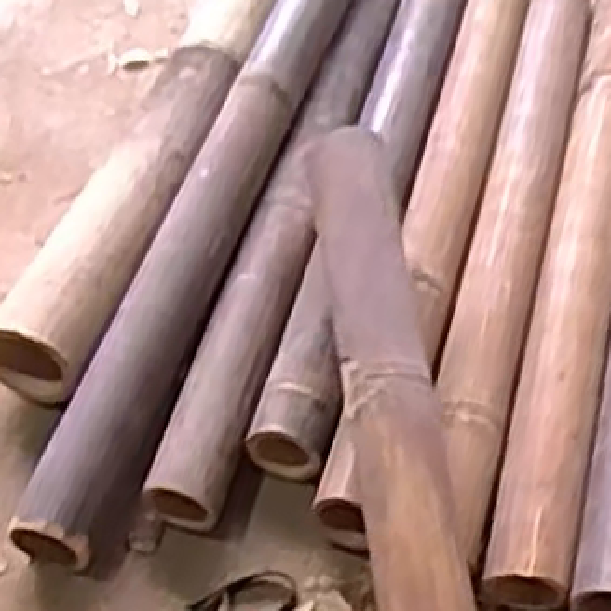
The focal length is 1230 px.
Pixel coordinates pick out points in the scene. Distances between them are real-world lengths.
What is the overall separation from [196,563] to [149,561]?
0.102 feet

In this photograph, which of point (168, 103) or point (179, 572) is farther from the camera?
point (168, 103)

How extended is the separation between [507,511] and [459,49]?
462 millimetres

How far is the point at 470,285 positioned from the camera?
2.988 feet

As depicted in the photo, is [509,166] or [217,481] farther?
[509,166]

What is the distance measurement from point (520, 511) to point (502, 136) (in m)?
0.355

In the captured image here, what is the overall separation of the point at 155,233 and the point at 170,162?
0.249ft

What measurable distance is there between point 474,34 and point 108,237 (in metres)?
0.398

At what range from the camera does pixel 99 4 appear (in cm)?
118.4

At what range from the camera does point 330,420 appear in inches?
32.27

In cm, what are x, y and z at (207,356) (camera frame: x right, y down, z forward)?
(-6.8, 3.6, 85.5)

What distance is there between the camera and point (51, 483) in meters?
0.774

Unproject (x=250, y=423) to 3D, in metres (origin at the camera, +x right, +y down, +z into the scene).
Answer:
(-0.037, 0.080, 0.826)

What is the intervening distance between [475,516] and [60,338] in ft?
0.994

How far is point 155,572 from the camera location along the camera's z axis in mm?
794

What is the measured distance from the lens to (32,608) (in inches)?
30.66

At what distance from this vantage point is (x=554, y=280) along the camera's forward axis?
0.905 meters

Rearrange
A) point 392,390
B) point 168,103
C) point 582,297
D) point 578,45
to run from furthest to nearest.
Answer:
point 578,45 > point 168,103 > point 582,297 > point 392,390

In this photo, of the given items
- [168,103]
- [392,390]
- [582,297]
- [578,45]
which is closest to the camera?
[392,390]

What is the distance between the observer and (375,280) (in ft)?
2.672

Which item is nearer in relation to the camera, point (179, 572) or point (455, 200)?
point (179, 572)

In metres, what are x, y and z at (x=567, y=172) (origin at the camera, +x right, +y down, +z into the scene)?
(0.205, -0.104, 0.982)

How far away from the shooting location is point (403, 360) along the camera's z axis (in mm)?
773
